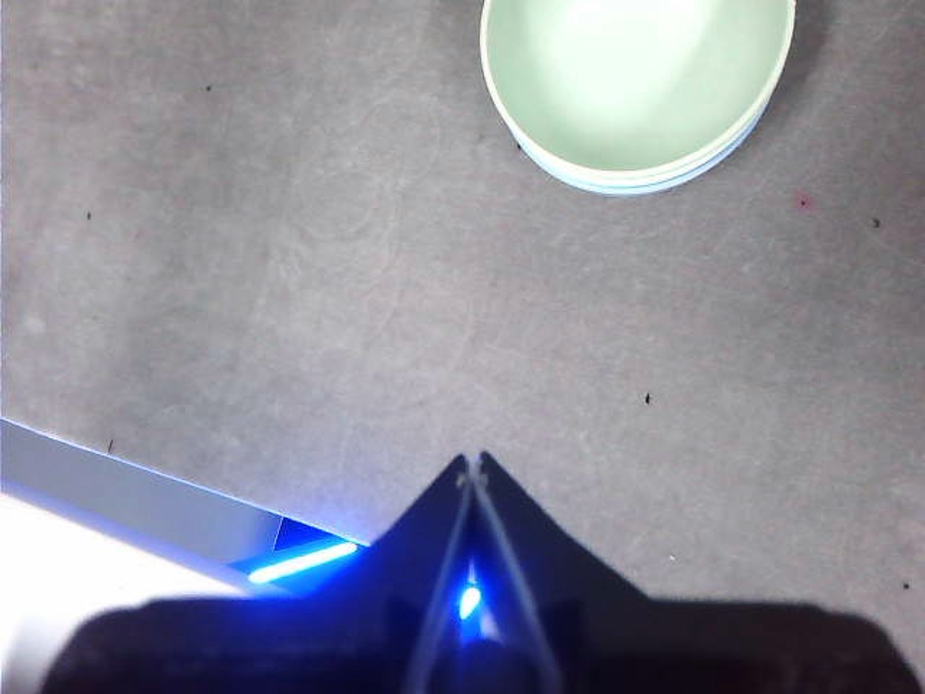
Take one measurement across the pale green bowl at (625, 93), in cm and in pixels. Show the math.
Real size ≈ 12.5 cm
Opposite edges: (490, 93), (771, 93)
Size in pixels = 771 - 490 = 281 px
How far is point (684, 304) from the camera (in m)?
0.36
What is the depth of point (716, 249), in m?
0.36
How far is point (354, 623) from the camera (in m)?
0.06
